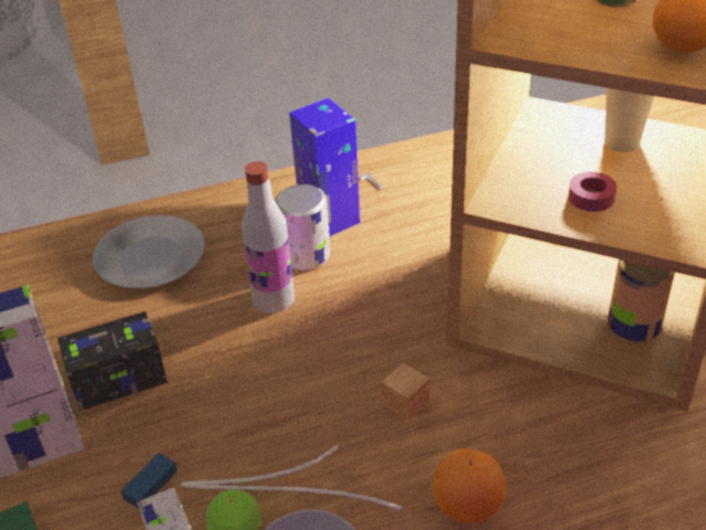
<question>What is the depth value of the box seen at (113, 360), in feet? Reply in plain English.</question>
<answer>Somewhere near 4.0 ft.</answer>
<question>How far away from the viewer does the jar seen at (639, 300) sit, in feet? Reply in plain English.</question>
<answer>4.0 ft or so.</answer>
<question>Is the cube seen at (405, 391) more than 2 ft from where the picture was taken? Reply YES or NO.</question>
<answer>YES</answer>
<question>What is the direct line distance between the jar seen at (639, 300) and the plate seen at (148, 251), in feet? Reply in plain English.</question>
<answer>Best guess: 2.4 ft.</answer>
